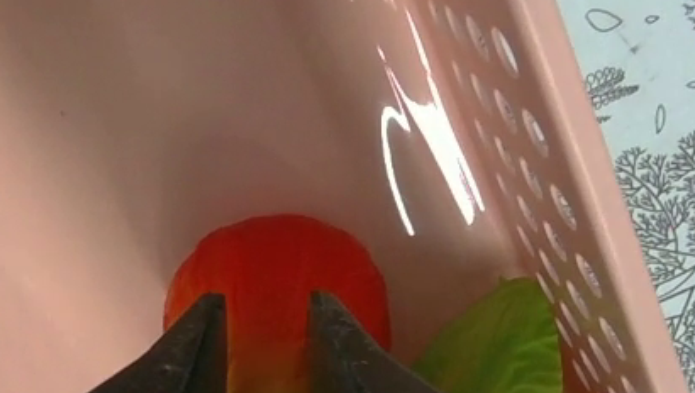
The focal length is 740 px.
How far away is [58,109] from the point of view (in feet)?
0.612

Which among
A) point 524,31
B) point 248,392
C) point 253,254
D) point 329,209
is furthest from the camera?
point 329,209

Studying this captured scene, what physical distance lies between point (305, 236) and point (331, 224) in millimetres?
16

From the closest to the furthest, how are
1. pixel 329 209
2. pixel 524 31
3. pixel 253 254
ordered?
pixel 524 31
pixel 253 254
pixel 329 209

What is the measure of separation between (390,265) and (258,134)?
0.053 m

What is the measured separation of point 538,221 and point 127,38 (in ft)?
0.354

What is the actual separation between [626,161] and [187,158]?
0.118 meters

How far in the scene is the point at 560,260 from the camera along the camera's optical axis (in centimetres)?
15.5

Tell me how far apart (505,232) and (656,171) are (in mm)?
44

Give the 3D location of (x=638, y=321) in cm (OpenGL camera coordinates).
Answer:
(4.7, -2.1, -12.5)

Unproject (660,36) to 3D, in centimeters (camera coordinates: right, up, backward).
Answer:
(7.8, 4.0, -19.5)

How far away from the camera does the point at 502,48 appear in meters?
0.126

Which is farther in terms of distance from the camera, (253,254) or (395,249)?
(395,249)

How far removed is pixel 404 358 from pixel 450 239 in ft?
0.129

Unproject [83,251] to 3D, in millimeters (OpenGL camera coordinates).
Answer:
(-75, -16, -201)

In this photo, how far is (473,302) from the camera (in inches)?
8.47

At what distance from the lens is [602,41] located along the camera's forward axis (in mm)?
194

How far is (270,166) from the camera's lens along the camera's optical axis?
0.196 metres

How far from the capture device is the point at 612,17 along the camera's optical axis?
0.631ft

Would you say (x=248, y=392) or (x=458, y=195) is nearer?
(x=248, y=392)

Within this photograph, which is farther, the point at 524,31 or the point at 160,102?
the point at 160,102

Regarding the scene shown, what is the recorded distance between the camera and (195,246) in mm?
197

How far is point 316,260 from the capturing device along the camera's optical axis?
180 mm
